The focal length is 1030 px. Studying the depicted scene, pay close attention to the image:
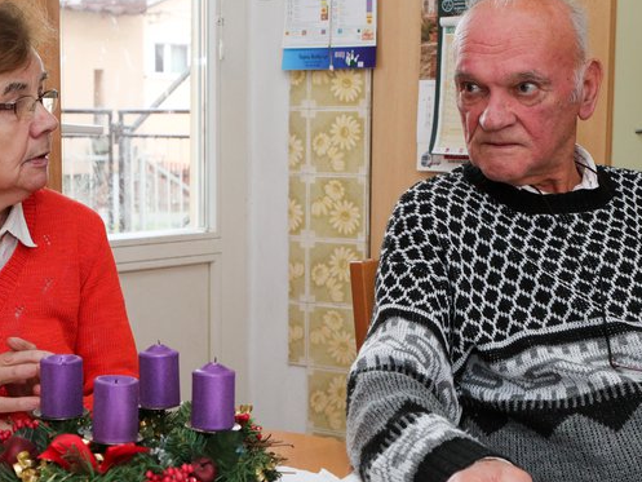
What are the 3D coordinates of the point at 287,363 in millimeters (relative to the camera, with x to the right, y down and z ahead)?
(-101, 367, 3083)

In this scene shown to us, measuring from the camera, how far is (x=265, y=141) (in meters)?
3.07

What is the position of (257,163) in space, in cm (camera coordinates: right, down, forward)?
(-19, -23, 308)

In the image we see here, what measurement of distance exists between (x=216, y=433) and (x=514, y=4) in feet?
2.81

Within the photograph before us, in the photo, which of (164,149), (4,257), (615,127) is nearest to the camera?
(4,257)

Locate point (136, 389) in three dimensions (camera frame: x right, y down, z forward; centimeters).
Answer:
(-18, 15, 101)

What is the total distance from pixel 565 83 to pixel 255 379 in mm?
1786

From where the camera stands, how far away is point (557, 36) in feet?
5.11

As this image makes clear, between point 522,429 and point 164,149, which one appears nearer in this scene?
point 522,429

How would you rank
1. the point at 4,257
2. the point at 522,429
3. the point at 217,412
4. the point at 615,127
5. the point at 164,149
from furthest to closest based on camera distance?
the point at 164,149 > the point at 615,127 > the point at 4,257 > the point at 522,429 > the point at 217,412

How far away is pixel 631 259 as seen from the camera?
1.50m

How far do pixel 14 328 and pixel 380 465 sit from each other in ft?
2.32

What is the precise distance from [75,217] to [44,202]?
0.06m

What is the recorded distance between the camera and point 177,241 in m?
2.90

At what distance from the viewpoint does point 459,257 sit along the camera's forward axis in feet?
4.68

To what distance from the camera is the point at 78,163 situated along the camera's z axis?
2721 mm

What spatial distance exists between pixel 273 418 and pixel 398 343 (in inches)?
75.1

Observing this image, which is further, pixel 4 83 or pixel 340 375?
pixel 340 375

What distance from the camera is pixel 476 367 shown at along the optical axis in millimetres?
1422

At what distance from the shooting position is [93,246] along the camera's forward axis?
5.58ft

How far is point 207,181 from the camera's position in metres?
3.01

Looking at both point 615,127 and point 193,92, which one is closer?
point 615,127

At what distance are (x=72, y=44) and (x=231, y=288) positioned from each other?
0.86m
